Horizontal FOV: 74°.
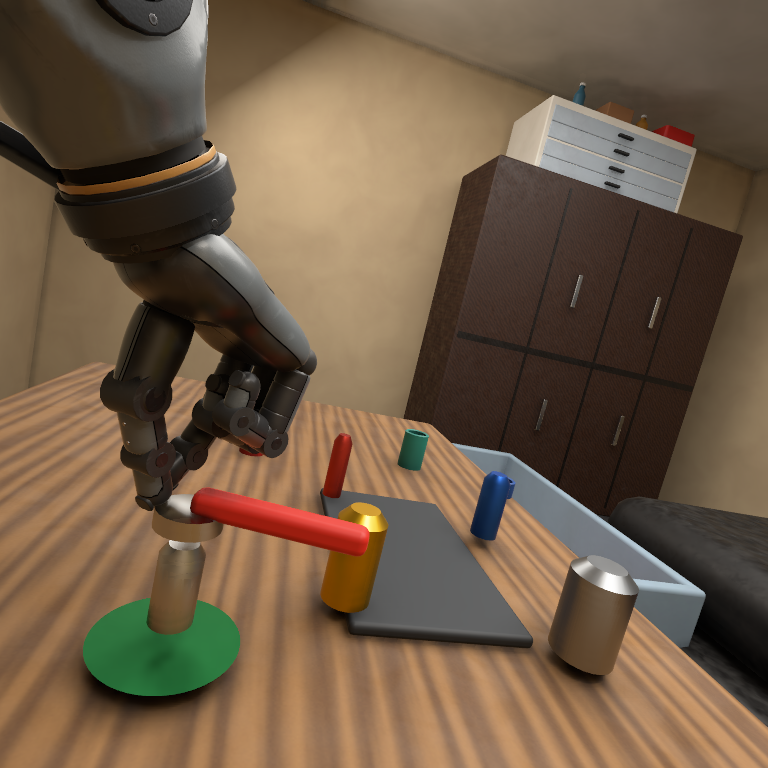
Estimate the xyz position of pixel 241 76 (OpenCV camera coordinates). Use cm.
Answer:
(-86.6, -186.8, 306.2)

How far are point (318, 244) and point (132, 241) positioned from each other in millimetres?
3289

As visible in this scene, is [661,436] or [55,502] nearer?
[55,502]

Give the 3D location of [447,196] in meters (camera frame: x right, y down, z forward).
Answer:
(0.435, -1.283, 3.449)

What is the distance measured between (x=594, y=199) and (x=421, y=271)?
45.60 inches

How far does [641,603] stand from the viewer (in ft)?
4.837

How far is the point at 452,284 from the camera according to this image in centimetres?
315.7

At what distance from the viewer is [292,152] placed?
3.199 m

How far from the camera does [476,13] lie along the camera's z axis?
2782mm

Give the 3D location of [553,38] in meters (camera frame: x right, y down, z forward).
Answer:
(0.956, -1.948, 2.842)

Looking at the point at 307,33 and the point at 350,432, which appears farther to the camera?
the point at 307,33

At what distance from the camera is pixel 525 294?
9.854 feet

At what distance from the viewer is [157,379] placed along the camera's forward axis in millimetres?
236

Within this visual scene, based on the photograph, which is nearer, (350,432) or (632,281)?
(350,432)

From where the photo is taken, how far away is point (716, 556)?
1615 millimetres

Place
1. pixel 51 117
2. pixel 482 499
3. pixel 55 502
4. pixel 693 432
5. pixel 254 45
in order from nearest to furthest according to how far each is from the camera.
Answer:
pixel 51 117 → pixel 55 502 → pixel 482 499 → pixel 254 45 → pixel 693 432

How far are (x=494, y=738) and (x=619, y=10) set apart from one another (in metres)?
3.210

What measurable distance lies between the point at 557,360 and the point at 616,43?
1.765m

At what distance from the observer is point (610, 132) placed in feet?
9.815

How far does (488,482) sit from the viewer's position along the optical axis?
0.521 metres

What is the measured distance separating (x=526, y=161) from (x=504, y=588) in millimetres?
3114

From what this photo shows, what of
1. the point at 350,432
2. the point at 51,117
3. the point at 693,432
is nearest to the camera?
the point at 51,117

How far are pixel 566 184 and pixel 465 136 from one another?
861 mm
